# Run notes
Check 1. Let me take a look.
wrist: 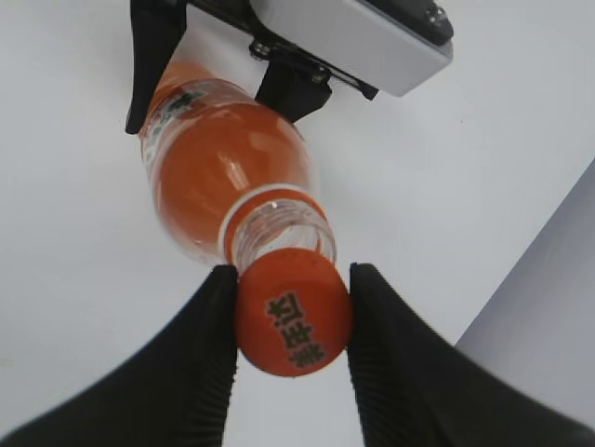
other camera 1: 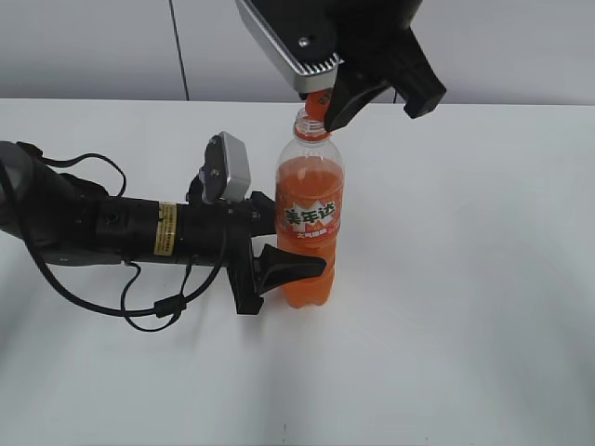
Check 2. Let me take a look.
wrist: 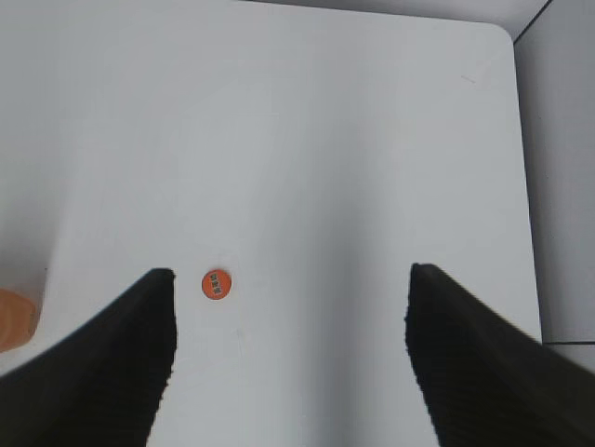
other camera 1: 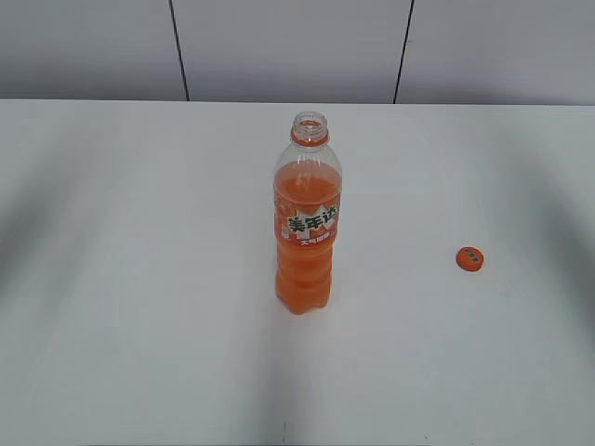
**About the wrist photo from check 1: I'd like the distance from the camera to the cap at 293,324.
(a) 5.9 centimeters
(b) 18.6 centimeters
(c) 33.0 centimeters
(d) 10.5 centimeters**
(d) 10.5 centimeters

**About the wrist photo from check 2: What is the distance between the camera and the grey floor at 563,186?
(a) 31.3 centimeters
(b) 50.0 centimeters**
(b) 50.0 centimeters

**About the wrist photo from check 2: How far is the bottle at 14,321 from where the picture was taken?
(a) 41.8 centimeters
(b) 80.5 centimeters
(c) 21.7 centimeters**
(a) 41.8 centimeters

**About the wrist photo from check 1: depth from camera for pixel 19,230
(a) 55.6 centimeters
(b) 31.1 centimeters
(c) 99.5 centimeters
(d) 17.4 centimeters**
(b) 31.1 centimeters

